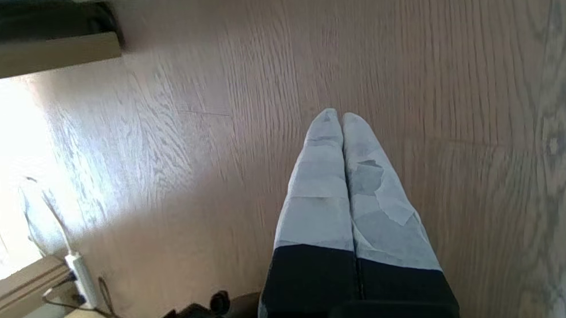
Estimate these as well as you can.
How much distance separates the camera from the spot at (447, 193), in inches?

15.7 inches.

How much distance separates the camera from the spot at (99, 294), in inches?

52.6 inches.

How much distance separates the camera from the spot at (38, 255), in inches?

67.1 inches.

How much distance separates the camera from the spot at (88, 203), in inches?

43.2 inches.

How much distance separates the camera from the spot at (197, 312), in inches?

18.5 inches.

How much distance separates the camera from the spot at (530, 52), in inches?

11.8 inches.

